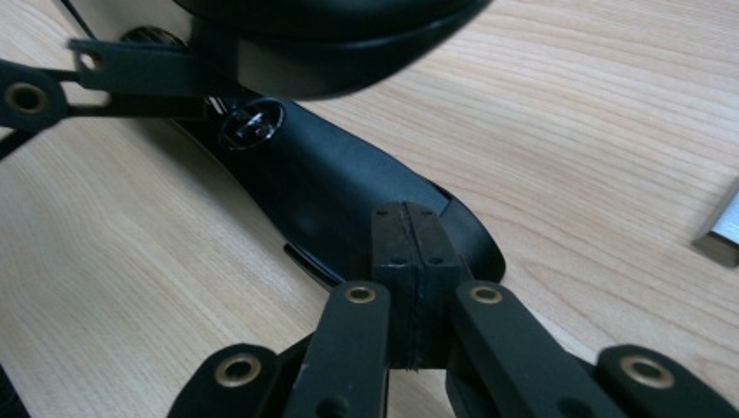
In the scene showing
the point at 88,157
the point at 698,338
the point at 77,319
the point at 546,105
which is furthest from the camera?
the point at 88,157

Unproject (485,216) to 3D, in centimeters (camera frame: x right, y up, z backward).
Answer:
(4.1, -0.3, -13.5)

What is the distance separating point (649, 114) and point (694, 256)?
61 mm

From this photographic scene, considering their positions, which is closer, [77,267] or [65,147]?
[77,267]

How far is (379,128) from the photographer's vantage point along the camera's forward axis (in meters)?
0.16

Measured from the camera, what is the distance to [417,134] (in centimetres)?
15.8

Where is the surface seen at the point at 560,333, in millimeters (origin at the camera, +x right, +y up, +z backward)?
(57, -37, -111)

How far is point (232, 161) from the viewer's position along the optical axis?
0.15 metres

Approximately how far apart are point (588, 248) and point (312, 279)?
92 millimetres

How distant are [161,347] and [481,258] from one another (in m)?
0.11

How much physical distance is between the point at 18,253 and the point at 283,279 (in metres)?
0.12

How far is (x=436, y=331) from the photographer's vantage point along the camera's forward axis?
2.77 inches

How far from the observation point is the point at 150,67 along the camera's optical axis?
0.07 meters

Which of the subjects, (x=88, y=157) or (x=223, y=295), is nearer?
(x=223, y=295)

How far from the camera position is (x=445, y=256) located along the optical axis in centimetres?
6.6

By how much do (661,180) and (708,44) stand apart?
0.08m

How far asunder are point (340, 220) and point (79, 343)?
0.10m

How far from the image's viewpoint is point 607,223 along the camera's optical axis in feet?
0.42

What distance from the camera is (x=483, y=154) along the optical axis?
149 mm

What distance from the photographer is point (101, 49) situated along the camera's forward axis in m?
0.07

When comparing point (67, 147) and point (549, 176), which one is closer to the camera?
point (549, 176)

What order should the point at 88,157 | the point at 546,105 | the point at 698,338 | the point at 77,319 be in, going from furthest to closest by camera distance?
the point at 88,157, the point at 546,105, the point at 77,319, the point at 698,338

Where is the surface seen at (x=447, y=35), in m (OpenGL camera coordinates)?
(0.009, 0.019, -0.043)
